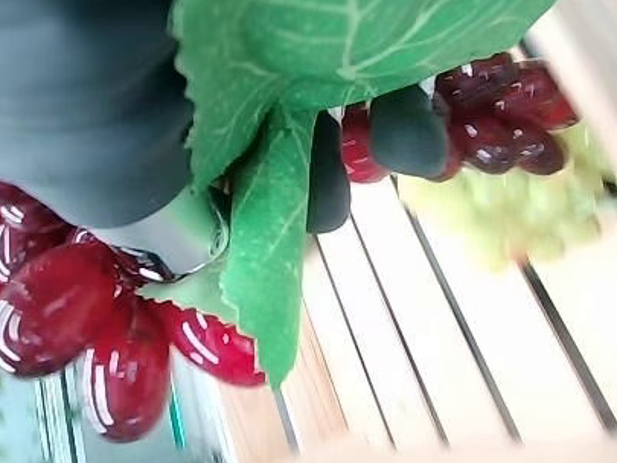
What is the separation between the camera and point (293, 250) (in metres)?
0.10

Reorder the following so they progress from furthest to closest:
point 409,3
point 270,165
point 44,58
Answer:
point 270,165 → point 409,3 → point 44,58

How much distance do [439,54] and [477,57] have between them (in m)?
0.01

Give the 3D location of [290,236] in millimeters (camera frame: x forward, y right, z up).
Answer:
(97, -4, -1)

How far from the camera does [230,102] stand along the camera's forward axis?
0.07 metres

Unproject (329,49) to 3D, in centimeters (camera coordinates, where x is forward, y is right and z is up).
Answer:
(7.2, 0.3, 2.7)

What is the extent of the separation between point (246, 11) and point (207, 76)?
0.41 inches

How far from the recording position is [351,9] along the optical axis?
0.213 feet

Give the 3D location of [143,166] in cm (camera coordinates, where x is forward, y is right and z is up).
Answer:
(6.9, -2.5, 1.0)

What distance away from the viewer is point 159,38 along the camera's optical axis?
55 millimetres

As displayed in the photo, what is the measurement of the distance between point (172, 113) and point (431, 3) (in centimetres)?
4.1

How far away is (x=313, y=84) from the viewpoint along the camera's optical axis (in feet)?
0.28

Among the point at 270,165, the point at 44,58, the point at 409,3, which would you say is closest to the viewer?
the point at 44,58

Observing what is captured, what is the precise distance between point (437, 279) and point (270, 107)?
0.28 m

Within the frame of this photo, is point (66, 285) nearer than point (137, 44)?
No

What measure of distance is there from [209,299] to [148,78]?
0.06 m

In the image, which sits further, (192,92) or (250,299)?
(250,299)

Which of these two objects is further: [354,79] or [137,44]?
[354,79]

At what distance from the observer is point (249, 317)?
9.7cm

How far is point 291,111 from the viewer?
93 millimetres

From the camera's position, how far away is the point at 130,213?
76mm

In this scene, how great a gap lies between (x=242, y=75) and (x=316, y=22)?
1.3 cm

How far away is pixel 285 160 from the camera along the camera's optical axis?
0.09m
